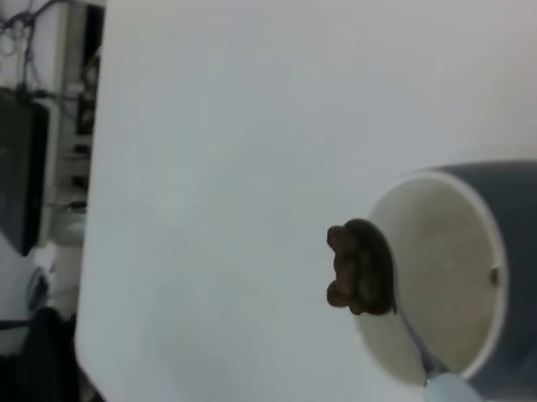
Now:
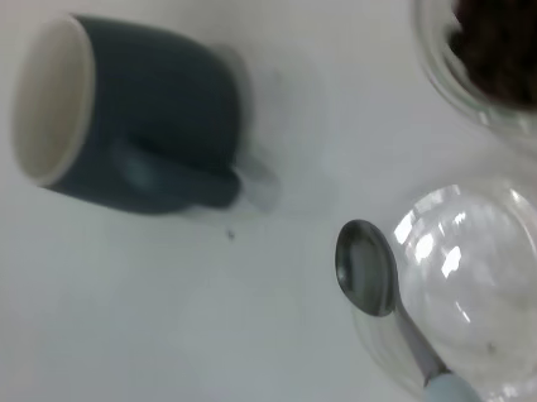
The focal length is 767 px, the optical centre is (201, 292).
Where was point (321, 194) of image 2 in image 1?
out of view
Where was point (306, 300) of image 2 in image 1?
out of view
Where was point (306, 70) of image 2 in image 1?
out of view
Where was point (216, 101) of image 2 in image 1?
out of view
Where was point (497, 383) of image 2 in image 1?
out of view
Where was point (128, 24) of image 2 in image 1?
[527, 172]
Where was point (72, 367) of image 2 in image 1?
out of view
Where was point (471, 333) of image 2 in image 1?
out of view
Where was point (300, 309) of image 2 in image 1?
out of view
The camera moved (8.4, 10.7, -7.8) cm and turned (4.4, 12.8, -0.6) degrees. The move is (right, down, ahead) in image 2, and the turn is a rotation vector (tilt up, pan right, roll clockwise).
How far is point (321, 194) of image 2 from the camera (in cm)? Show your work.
Same point in image 1: out of view, so can't triangulate
Estimated depth ≈ 34.1 cm
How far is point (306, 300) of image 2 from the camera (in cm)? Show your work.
Same point in image 1: out of view, so can't triangulate
Estimated depth ≈ 34.4 cm
